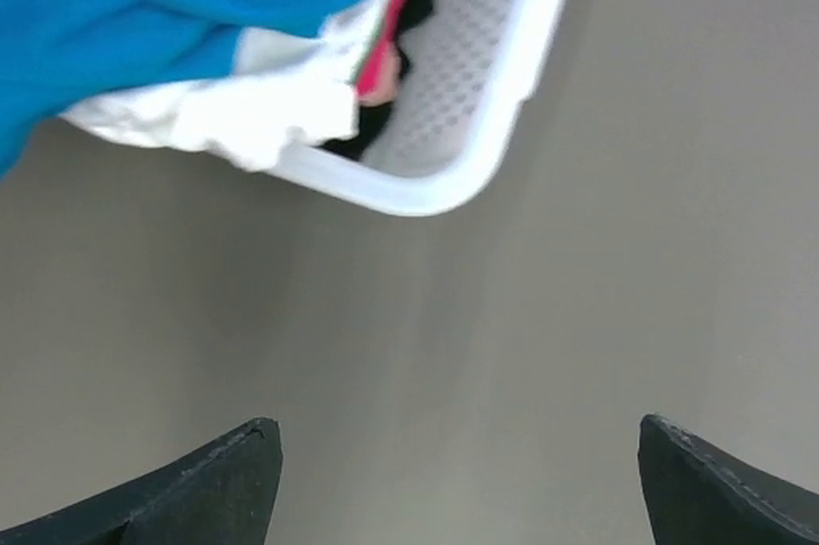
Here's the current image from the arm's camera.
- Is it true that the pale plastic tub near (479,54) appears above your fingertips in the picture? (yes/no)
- Yes.
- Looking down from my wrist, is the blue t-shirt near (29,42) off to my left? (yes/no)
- yes
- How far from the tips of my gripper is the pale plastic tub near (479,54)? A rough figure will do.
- The fingertips are 17 cm from the pale plastic tub near (479,54).
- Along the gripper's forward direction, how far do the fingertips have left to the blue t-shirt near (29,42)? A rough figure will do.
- 7 cm more.
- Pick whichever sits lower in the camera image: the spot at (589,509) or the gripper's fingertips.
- The spot at (589,509) is lower in the camera image.
